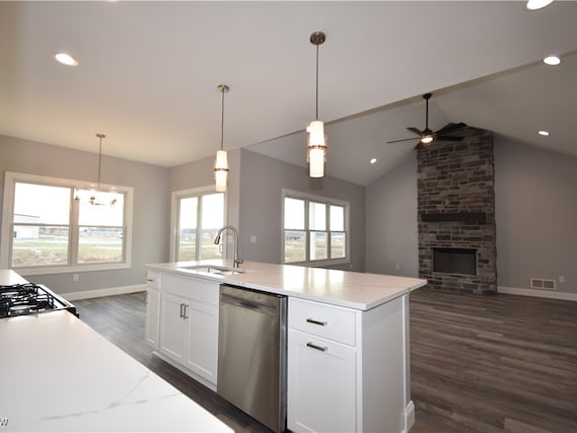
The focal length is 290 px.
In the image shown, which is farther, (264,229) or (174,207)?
(174,207)

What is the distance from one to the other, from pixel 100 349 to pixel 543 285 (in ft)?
24.3

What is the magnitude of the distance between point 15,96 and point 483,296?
781 cm

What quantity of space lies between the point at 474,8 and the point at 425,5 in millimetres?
325

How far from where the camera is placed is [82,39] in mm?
2159

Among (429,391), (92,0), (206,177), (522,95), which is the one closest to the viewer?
(92,0)

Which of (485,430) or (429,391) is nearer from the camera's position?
(485,430)

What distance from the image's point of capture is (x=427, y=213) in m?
6.86

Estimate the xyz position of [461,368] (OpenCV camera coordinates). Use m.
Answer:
(1.56, 1.37, 2.71)

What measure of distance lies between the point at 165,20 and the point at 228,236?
325cm

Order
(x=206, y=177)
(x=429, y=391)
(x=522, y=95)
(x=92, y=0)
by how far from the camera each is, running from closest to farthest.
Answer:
(x=92, y=0)
(x=429, y=391)
(x=522, y=95)
(x=206, y=177)

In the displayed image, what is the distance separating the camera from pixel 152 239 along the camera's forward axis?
595 centimetres

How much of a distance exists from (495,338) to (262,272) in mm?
2952

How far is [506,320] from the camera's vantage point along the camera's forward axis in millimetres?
4172

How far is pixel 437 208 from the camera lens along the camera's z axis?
6757mm

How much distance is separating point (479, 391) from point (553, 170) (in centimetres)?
543

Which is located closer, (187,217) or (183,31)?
(183,31)

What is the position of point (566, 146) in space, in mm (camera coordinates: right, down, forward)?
(4663, -1178, 5135)

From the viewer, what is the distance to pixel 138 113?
3.49 m

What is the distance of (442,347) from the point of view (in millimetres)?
3195

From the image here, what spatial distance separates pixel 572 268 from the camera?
557 cm

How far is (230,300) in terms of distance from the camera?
2021mm

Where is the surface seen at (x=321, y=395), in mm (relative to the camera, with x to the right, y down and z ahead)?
(175, 958, 1569)
